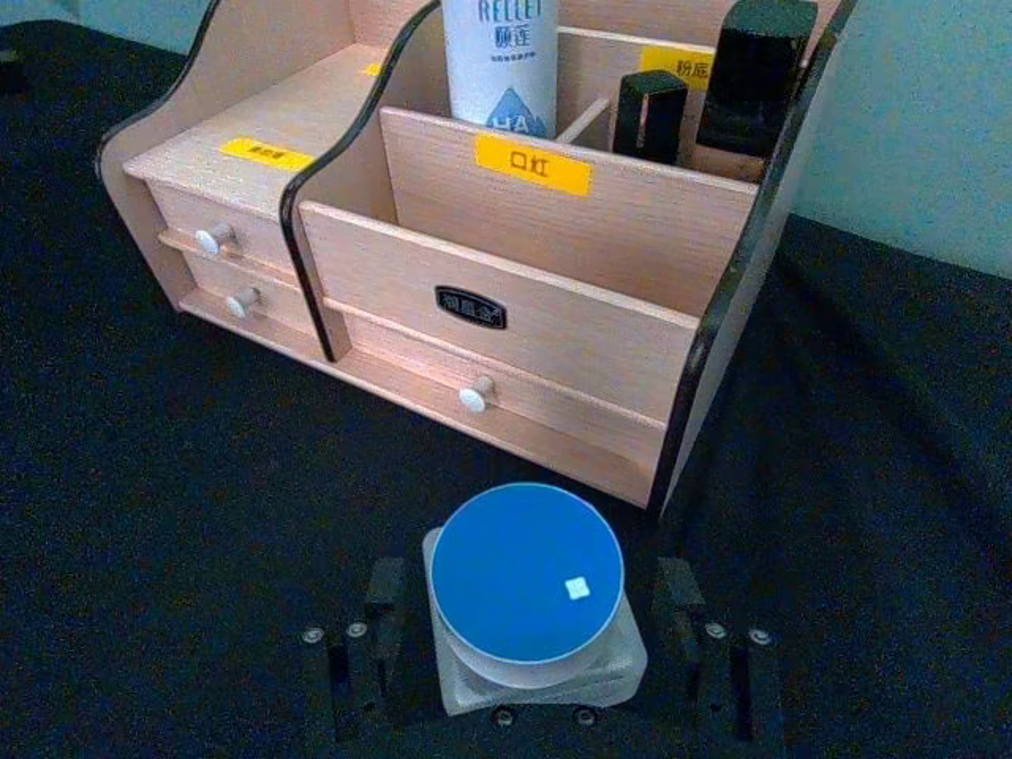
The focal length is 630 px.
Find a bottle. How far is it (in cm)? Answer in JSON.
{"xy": [500, 40], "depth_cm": 22.4}
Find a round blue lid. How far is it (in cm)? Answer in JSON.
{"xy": [528, 568], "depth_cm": 17.0}
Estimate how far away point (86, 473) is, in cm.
26.9
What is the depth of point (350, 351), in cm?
30.1
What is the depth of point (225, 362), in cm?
31.2
